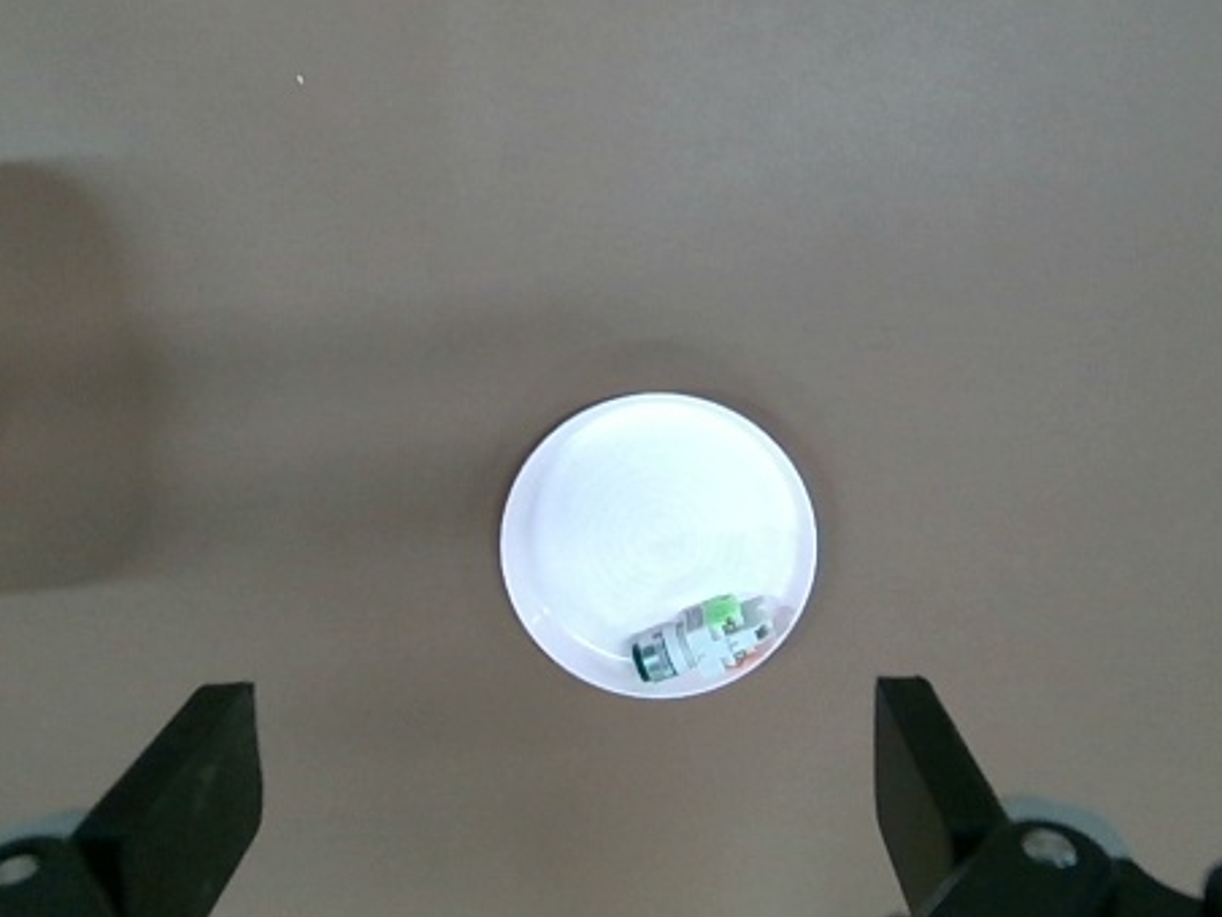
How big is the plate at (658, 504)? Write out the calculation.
Actual size ≈ 18.4 cm
Opposite edges: (501, 547), (815, 547)
Apparent size = 815 - 501 = 314 px
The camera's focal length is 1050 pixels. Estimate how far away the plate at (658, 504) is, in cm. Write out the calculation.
Depth = focal length × actual size / apparent size = 1050 × 18.4 / 314 = 61.5 cm
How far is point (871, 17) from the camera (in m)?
0.587
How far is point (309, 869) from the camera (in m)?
0.654
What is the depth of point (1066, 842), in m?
0.103
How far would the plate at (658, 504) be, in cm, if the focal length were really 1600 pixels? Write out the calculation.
Depth = focal length × actual size / apparent size = 1600 × 18.4 / 314 = 93.8 cm
